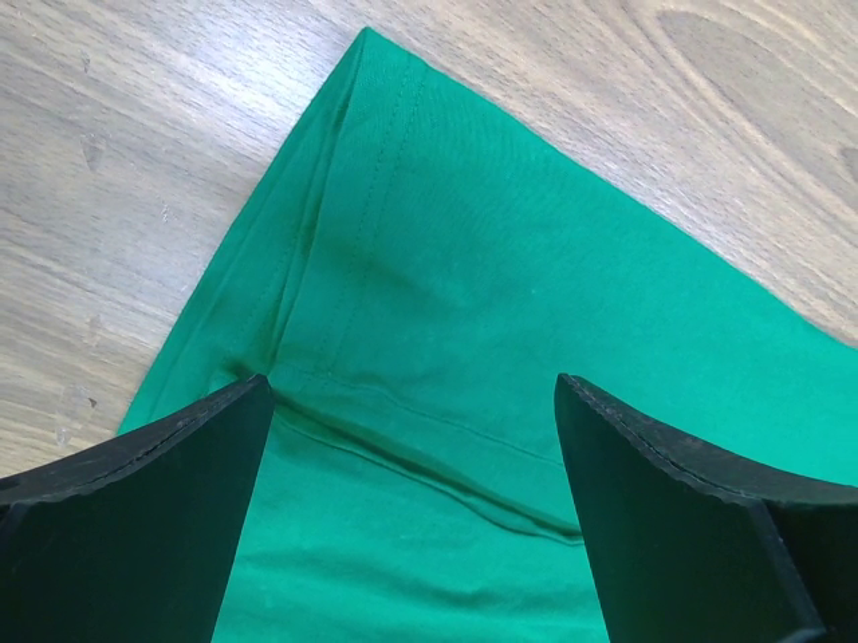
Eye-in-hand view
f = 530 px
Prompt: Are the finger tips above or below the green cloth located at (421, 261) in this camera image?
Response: Below.

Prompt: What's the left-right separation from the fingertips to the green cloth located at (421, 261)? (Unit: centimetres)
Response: Right by 0.2 centimetres.

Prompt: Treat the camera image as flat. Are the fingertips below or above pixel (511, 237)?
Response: Below.

